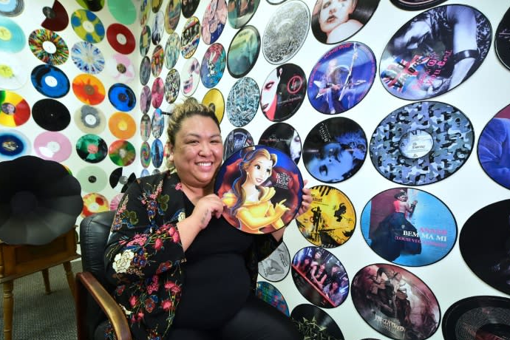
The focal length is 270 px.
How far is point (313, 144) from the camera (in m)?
0.973
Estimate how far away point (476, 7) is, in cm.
67.8
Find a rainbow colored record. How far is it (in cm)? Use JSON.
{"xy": [7, 108], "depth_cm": 160.0}
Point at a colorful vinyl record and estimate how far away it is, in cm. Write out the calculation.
Position in the image: (434, 52)
Edge pixels: (383, 84), (488, 19)
Size in the image = sqrt((488 - 383)^2 + (84 - 19)^2) = 123 px
Real size: about 33.6 cm
Depth = focal length * real size / size in the image = 270 * 33.6 / 123 = 73.8 cm
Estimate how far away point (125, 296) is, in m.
0.786
